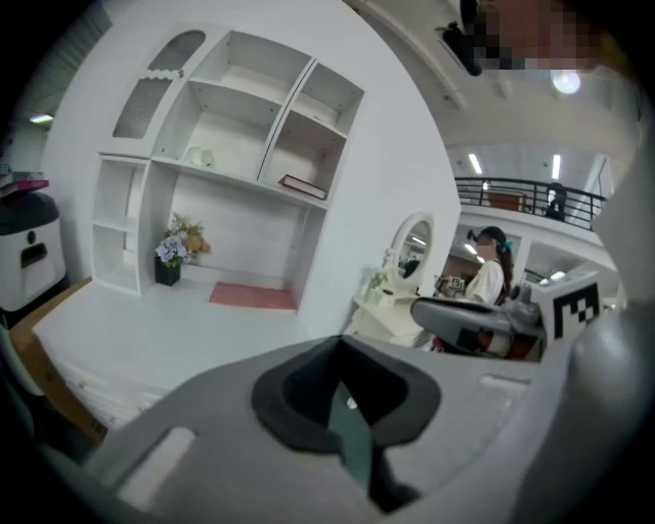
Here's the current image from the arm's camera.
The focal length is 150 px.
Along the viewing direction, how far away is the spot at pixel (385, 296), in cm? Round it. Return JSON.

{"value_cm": 107}

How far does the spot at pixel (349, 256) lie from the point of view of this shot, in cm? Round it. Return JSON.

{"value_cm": 103}

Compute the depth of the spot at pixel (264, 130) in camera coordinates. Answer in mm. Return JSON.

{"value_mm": 585}

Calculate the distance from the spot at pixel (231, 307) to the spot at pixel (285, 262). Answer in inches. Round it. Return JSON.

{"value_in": 15}

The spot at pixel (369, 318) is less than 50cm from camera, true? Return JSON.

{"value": false}

